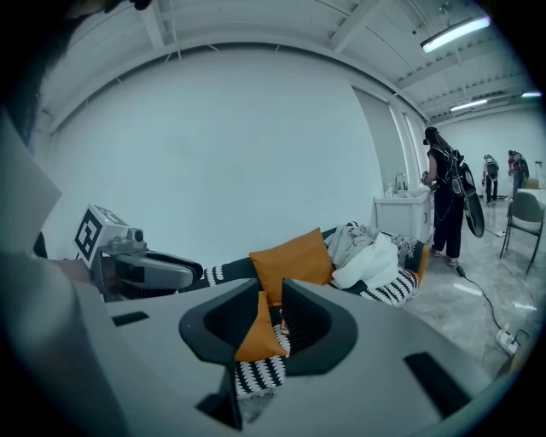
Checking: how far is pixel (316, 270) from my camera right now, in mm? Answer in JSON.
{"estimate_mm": 803}
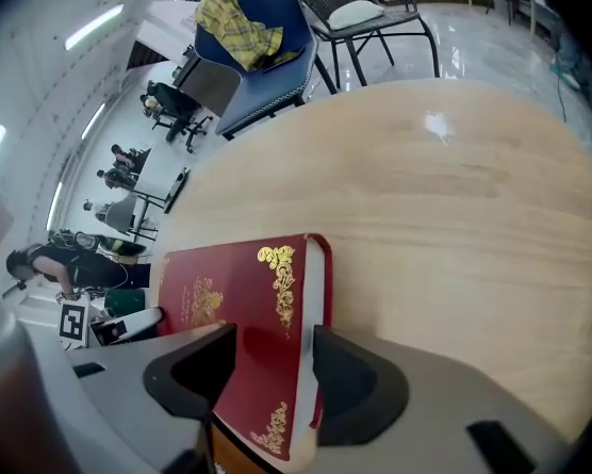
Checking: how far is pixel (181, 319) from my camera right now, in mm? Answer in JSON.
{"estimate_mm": 149}
